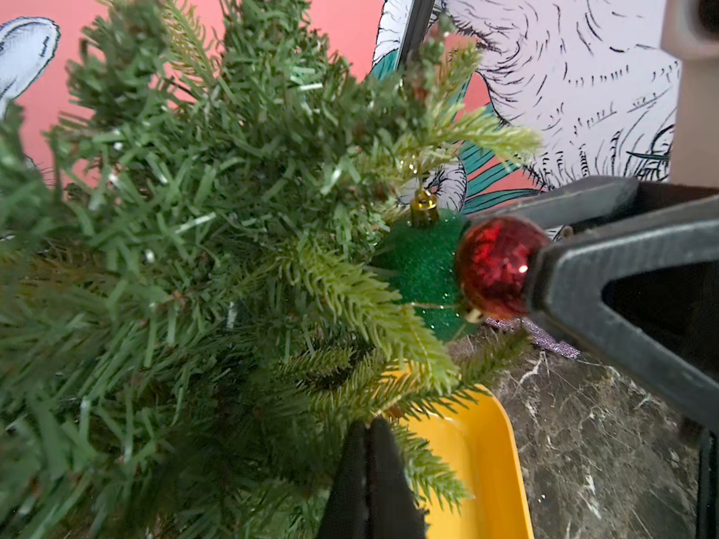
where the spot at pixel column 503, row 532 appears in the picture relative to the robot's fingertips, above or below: below
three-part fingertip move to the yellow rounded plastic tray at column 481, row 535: right 110 mm; down 313 mm; forward 124 mm
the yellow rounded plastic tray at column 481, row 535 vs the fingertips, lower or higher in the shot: lower
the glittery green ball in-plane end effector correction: right 19 mm; up 13 mm
